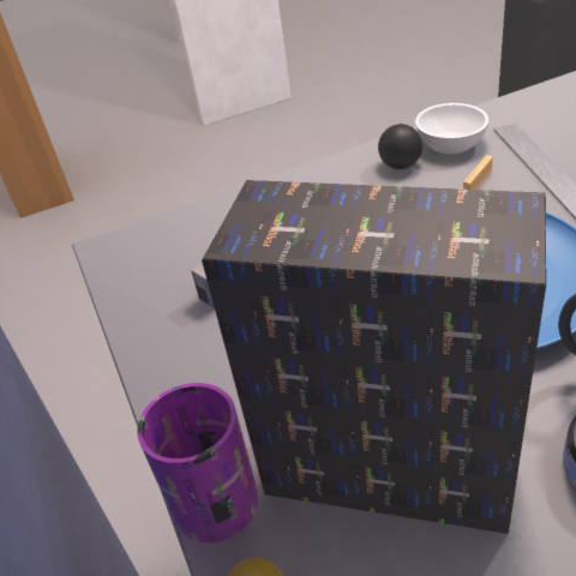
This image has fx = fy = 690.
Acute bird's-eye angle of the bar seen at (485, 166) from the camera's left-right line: 54 deg
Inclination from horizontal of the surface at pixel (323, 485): 90 deg
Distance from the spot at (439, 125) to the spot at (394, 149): 5 in
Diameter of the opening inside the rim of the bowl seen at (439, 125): 3 in
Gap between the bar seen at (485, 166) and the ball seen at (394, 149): 3 in
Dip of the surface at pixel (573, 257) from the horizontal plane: 19 deg
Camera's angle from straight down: 50 deg
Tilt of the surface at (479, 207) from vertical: 90 deg
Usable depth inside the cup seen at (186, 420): 4 in
